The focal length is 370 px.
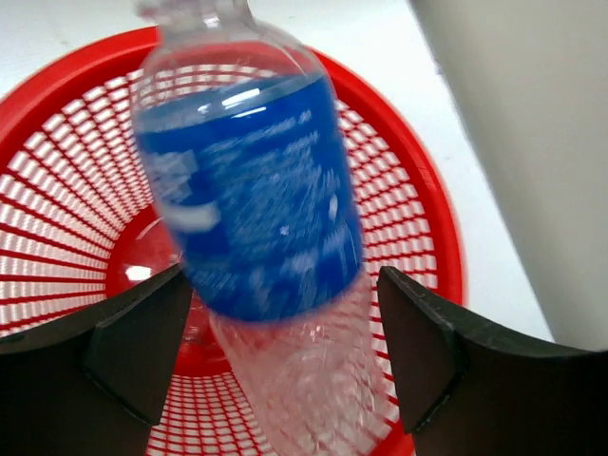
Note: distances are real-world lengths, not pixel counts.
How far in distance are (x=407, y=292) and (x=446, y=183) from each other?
430mm

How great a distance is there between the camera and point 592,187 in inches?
18.59

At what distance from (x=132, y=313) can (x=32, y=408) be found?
3.6 cm

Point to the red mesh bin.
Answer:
(432,218)

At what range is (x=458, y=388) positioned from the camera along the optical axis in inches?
2.95

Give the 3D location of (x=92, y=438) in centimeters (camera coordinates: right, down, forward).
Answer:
(-4.4, 4.4, 7.9)

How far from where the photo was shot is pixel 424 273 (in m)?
0.25

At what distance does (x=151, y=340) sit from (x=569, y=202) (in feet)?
1.90

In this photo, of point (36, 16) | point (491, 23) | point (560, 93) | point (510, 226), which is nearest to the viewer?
point (36, 16)

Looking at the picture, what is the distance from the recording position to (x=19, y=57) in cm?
34.0

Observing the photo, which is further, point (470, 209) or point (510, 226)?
point (510, 226)

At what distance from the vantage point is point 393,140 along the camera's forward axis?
25.3 cm

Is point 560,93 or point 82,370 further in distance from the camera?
point 560,93

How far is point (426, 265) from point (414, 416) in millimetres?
162

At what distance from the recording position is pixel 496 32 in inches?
20.33

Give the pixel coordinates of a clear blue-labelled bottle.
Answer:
[252,199]

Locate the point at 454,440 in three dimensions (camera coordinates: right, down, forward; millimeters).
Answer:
(34, 44, 79)

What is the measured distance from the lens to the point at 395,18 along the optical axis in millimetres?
505

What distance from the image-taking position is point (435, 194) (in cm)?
24.2
